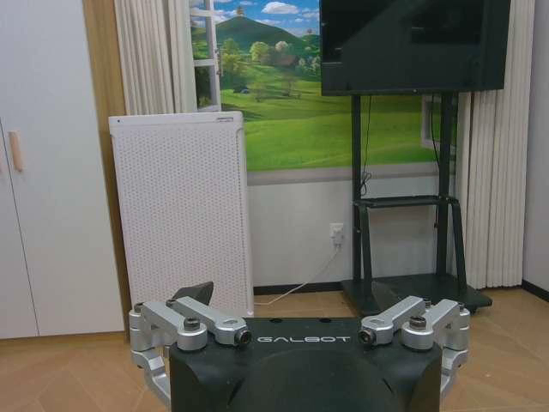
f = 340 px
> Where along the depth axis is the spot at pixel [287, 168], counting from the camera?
about 196.5 centimeters
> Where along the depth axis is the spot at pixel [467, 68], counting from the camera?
about 168.2 centimeters
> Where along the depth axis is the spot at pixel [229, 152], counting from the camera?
about 142.9 centimeters
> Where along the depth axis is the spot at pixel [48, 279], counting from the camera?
about 151.4 centimeters
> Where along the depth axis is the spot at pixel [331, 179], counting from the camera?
about 198.5 centimeters
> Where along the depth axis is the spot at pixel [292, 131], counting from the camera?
about 193.2 centimeters
